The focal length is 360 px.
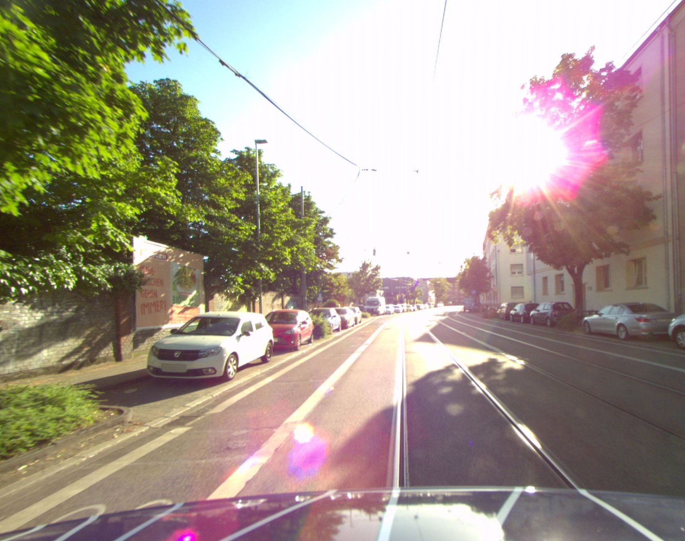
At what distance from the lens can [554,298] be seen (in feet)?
87.5

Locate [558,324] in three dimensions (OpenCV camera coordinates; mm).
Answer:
(12774, 3118, 19383)

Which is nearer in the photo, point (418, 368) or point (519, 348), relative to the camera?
point (418, 368)

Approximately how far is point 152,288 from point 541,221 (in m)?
19.3

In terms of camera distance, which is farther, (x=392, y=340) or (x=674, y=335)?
(x=392, y=340)

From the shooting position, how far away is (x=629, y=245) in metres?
17.3

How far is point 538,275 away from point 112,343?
30.6m

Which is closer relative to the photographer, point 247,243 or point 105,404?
point 105,404

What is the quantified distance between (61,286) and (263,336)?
4.50m

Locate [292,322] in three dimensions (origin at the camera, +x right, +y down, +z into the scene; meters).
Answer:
(-1.81, 2.04, 14.22)

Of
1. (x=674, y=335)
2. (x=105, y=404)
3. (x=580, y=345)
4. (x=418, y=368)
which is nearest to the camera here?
(x=105, y=404)

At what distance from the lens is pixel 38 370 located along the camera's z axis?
857 cm

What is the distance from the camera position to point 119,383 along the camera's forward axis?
853 cm

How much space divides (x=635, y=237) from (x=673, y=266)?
3128 mm

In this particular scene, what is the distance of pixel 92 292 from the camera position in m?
9.70

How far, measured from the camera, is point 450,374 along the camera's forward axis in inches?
316

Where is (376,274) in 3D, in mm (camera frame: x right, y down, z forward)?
(4350, 593, 43340)

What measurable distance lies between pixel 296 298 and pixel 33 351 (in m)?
18.7

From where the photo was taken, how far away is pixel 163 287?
12.7m

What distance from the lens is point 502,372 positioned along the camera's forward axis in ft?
25.8

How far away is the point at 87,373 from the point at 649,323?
17.2 metres

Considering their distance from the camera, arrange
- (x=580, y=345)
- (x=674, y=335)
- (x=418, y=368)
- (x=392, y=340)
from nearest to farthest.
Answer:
(x=418, y=368) < (x=674, y=335) < (x=580, y=345) < (x=392, y=340)

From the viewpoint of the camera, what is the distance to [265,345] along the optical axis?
35.5 ft
